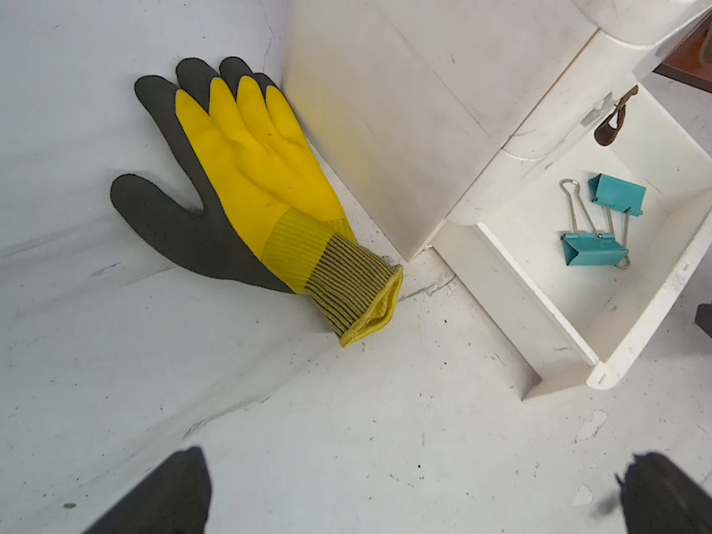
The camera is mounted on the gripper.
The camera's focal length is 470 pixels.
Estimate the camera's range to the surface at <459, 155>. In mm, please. 253
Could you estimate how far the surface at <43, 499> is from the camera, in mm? 283
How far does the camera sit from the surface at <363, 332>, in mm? 326
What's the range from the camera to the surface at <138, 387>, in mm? 308
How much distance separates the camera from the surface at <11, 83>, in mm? 354
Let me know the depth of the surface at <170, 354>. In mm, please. 316
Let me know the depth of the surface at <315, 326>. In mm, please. 339
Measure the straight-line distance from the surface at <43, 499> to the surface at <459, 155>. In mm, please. 273
